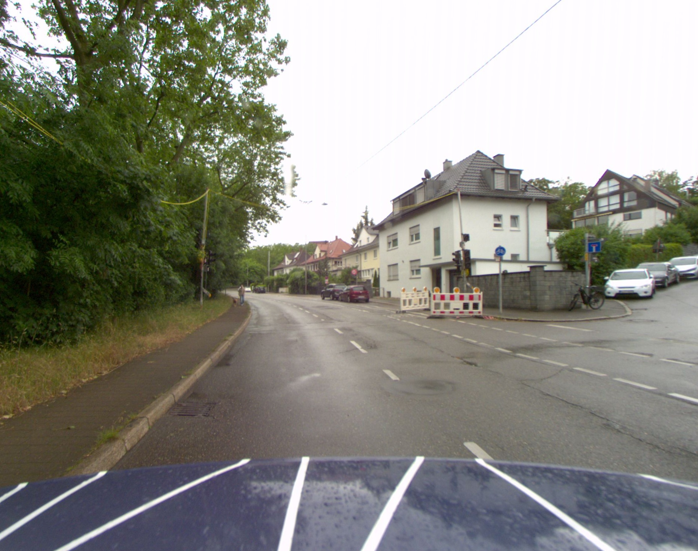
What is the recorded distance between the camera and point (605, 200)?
5850 centimetres

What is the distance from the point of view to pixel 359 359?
766cm

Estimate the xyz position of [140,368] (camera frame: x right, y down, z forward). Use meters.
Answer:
(-4.06, 1.79, 6.01)

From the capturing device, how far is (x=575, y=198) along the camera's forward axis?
7668 centimetres

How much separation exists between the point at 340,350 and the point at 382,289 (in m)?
28.0

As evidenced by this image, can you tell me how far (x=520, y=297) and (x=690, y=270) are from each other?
18.3 metres

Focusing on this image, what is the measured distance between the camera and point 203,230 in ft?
50.6

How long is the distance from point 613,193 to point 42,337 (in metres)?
69.7

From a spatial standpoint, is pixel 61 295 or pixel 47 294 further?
pixel 47 294

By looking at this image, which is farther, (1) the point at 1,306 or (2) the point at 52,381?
(1) the point at 1,306

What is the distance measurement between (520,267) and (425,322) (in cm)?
1144

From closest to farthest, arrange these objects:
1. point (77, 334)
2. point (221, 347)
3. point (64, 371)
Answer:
1. point (64, 371)
2. point (77, 334)
3. point (221, 347)

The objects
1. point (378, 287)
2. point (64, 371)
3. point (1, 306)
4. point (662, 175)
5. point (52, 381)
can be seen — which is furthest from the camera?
point (662, 175)

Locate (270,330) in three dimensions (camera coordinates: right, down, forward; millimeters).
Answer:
(-2969, 2069, 12254)

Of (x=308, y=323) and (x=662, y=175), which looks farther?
(x=662, y=175)

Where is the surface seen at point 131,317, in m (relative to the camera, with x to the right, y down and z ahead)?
(-6.15, 1.19, 8.76)

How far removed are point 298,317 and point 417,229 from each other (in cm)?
1657

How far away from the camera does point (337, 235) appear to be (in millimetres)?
78482

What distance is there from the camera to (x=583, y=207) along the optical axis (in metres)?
61.0

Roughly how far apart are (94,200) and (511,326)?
12871mm

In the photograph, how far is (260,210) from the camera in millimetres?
24833

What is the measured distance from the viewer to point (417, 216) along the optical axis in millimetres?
29929

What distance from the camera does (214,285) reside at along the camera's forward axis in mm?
24038
